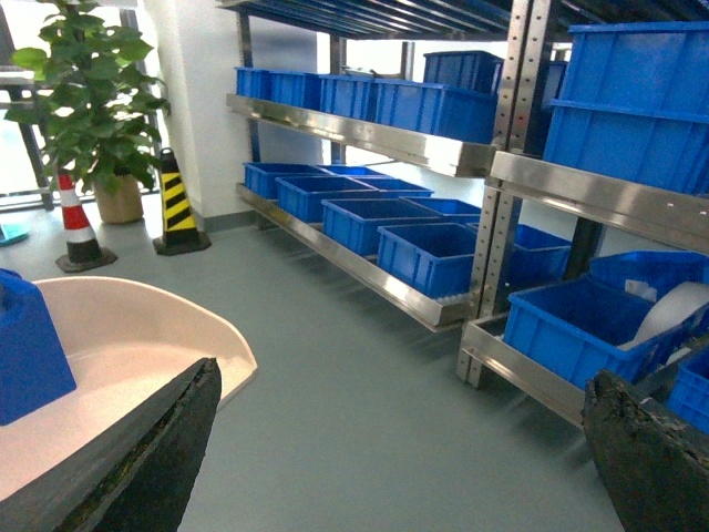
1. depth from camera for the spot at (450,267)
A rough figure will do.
The depth is 161 cm.
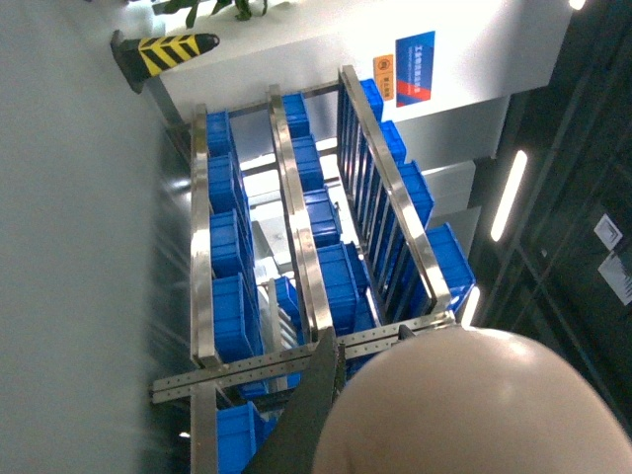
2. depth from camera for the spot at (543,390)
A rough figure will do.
The depth is 7 cm.
